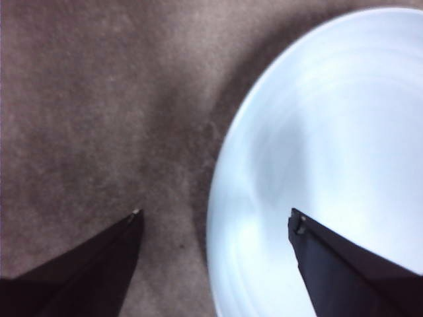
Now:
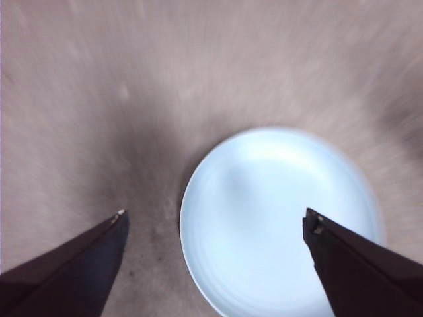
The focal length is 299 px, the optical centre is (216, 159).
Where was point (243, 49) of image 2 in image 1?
out of view
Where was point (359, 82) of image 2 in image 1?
out of view
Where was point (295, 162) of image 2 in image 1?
out of view
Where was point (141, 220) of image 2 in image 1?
[150, 162]
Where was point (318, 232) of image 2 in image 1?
on the gripper
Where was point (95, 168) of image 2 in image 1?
[47, 20]
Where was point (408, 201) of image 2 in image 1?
out of view
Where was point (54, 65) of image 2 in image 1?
out of view
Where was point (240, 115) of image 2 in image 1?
out of view
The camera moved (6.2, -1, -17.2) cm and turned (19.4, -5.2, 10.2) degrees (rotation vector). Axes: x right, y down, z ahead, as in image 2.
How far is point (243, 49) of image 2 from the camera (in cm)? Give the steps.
Same point in image 1: out of view, so can't triangulate
Depth ≈ 39.9 cm
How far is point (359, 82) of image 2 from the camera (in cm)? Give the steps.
Same point in image 1: out of view, so can't triangulate
Depth ≈ 40.2 cm
